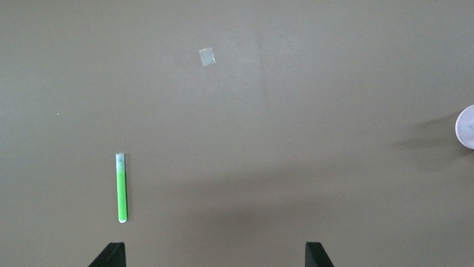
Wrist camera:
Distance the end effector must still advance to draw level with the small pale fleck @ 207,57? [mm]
approx. 398mm
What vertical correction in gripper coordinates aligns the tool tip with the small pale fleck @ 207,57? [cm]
up by 16.5cm
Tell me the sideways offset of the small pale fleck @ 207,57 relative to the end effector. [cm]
left by 4.1cm
